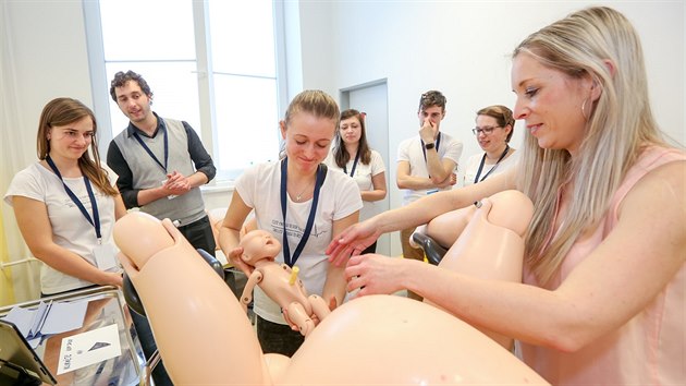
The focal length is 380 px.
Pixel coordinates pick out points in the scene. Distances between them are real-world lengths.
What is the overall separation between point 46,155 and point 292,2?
3.59 meters

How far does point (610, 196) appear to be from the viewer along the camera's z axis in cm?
72

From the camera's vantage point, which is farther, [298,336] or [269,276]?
[298,336]

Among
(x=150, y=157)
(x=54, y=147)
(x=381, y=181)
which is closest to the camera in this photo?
(x=54, y=147)

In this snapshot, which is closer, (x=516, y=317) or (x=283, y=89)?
(x=516, y=317)

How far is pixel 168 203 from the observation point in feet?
7.70

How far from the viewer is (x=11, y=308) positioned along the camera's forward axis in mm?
1511

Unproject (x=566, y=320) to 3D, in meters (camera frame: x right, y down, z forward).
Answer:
(0.35, 0.20, 0.59)

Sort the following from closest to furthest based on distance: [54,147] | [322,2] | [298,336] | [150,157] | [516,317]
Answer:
[516,317]
[298,336]
[54,147]
[150,157]
[322,2]

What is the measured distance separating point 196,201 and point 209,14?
2.70 meters

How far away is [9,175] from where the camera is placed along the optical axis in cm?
264

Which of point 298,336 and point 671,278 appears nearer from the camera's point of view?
point 671,278

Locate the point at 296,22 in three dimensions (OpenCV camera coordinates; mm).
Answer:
(-554, -2040, 4562)

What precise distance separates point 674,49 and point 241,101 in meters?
3.91

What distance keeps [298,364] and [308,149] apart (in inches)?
31.9

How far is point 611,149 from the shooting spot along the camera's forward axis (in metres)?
0.72

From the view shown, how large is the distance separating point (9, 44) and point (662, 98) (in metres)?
4.60

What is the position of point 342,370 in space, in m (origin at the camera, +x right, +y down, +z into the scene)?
(0.00, 0.22, 0.48)

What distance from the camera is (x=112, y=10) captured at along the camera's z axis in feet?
12.0

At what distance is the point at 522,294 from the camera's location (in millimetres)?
621

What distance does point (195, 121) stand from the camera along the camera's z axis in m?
4.09

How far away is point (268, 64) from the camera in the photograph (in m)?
4.72

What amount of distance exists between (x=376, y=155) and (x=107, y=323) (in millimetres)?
2146
